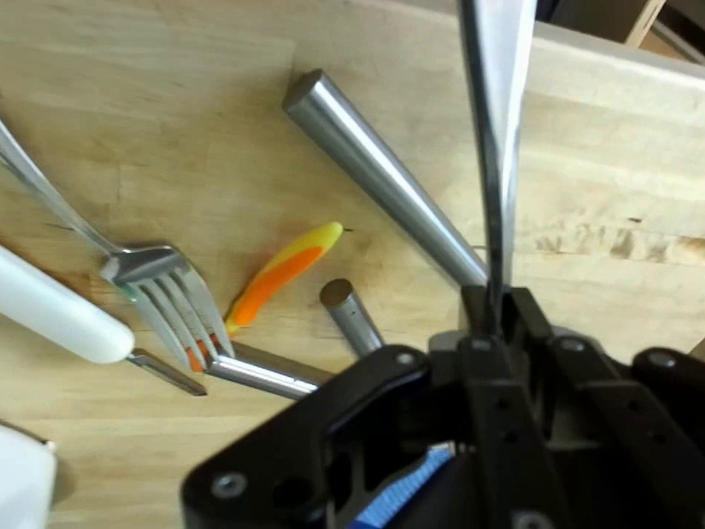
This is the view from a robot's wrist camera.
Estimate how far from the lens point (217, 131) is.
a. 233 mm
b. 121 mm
a
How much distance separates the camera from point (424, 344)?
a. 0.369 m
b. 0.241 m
a
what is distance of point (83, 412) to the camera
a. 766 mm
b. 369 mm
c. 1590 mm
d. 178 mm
b
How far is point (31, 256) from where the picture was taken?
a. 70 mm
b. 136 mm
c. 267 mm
c
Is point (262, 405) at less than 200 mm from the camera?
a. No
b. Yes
a
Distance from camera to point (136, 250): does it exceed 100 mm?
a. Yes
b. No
a
